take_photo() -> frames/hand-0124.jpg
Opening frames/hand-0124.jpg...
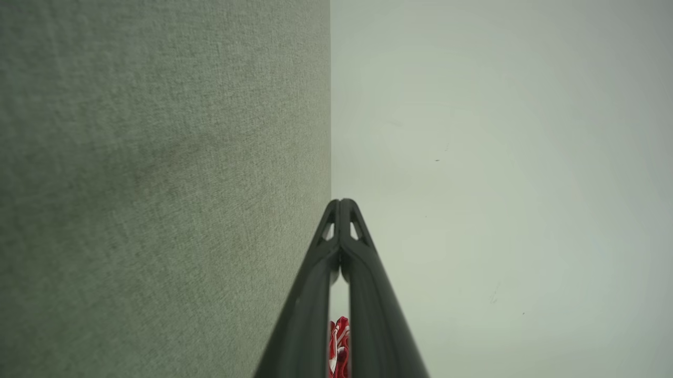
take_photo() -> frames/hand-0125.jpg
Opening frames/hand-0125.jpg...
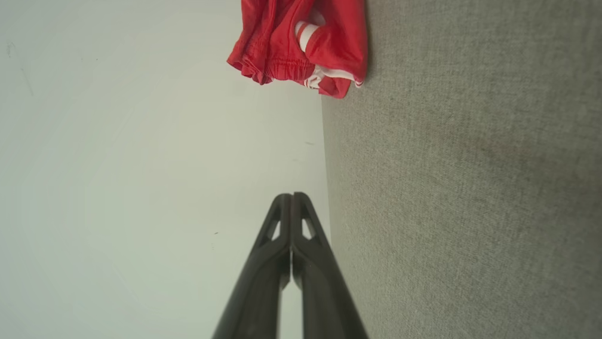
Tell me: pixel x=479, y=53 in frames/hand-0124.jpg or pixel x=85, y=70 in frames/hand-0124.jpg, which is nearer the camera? Pixel x=85, y=70 in frames/hand-0124.jpg.
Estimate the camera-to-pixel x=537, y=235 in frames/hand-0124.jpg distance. Around 449 millimeters.
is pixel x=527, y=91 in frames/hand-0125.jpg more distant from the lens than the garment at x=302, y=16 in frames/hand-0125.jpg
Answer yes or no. No.
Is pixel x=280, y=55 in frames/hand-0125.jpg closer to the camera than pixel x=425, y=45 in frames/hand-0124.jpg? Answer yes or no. Yes.
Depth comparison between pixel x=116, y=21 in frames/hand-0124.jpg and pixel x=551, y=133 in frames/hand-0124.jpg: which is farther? Pixel x=551, y=133 in frames/hand-0124.jpg.
